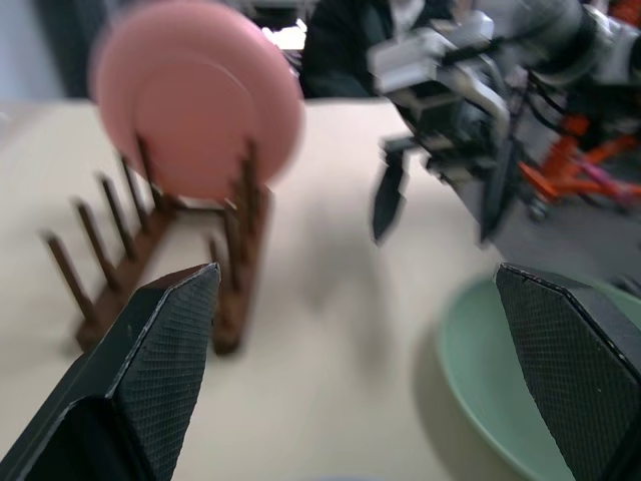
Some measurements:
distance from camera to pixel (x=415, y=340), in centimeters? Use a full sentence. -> From the lens, pixel (x=415, y=340) is about 29.3 centimetres away.
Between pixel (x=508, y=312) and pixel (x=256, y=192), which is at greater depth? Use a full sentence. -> Out of pixel (x=508, y=312) and pixel (x=256, y=192), the one further from the camera is pixel (x=256, y=192).
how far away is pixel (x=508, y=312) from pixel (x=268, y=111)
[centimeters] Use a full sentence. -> The actual distance between pixel (x=268, y=111) and pixel (x=508, y=312) is close to 29.1 centimetres.
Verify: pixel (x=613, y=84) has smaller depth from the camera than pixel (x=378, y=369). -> No.
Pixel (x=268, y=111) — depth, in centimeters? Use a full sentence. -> The depth of pixel (x=268, y=111) is 34.0 centimetres.
